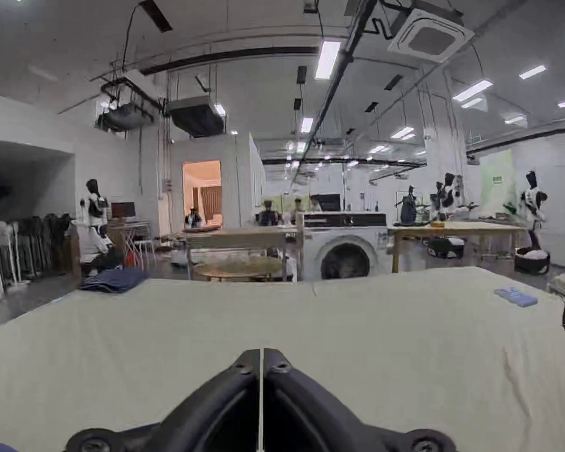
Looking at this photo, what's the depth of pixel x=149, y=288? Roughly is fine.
approx. 0.9 metres
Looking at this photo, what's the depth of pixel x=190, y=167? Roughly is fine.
approx. 6.6 metres
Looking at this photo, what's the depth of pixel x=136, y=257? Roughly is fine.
approx. 3.9 metres
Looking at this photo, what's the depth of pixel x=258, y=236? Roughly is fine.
approx. 1.6 metres
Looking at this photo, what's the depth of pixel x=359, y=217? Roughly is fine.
approx. 1.6 metres
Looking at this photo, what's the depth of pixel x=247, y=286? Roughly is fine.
approx. 0.9 metres
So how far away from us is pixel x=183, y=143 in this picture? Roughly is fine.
approx. 6.3 metres
